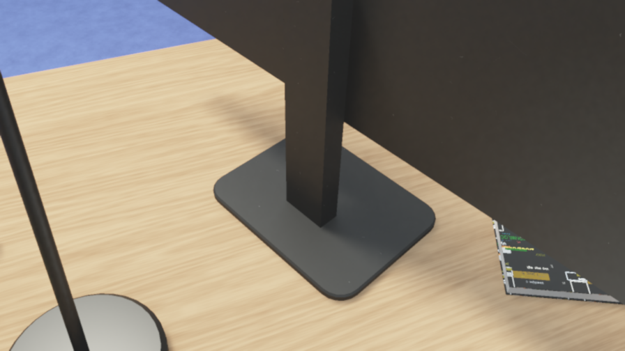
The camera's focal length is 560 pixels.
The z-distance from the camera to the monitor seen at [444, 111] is 16.9in.
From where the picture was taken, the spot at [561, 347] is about 20.8in away.
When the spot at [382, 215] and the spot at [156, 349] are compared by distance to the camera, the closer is the spot at [156, 349].
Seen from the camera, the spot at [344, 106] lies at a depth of 20.3in.
